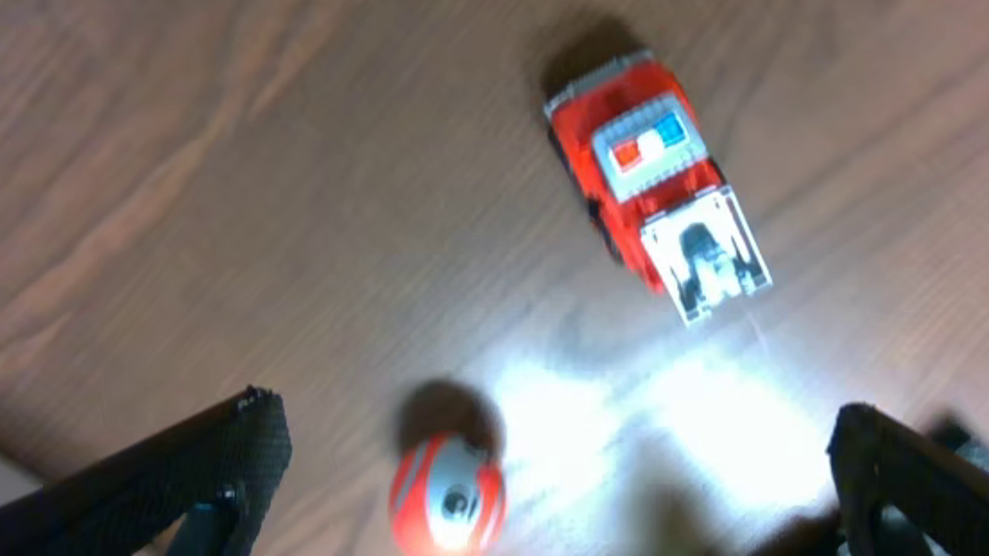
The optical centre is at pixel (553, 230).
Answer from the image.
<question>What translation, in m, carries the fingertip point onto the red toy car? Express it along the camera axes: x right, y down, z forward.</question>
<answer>(0.045, -0.038, 0.133)</answer>
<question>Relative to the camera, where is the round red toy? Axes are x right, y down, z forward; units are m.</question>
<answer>(-0.051, 0.126, 0.270)</answer>
